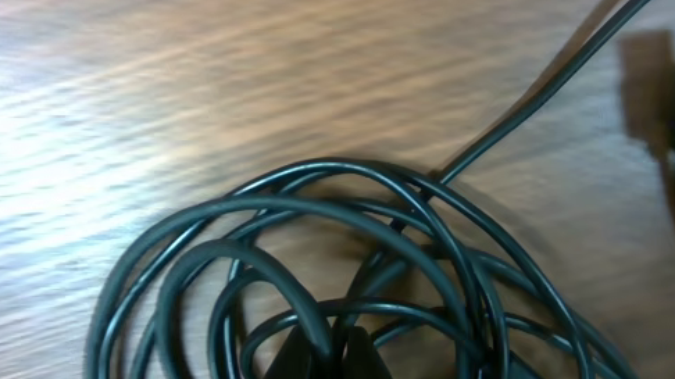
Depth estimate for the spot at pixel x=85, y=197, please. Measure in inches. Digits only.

4.8

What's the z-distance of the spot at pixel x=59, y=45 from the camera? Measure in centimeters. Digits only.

11.8

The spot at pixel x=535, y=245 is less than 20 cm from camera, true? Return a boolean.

True

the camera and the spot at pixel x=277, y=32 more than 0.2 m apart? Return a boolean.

False

